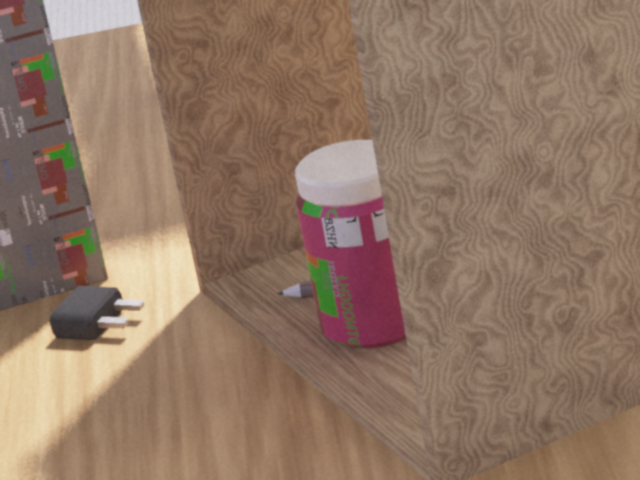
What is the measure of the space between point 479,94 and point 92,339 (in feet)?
1.230

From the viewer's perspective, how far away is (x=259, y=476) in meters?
1.156

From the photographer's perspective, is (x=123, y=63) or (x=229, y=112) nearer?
(x=229, y=112)

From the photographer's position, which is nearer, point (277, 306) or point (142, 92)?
point (277, 306)

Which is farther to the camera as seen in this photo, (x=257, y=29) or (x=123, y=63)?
(x=123, y=63)

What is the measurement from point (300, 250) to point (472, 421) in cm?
29.6

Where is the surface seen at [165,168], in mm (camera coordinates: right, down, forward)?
(-110, -51, 1553)

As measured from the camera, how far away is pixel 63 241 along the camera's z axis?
1.385 metres

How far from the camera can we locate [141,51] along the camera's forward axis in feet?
5.845

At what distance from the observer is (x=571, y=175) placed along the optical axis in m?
1.088

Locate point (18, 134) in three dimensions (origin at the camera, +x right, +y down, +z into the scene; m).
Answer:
(-0.186, -0.065, 1.349)

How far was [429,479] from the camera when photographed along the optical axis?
1121mm

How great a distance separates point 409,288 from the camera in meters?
1.065

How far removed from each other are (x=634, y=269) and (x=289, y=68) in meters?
0.302

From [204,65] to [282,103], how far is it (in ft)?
0.197

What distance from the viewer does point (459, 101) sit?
1044 mm

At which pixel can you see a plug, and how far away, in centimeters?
(91, 312), 132.4 centimeters

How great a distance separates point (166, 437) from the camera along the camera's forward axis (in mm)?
1209
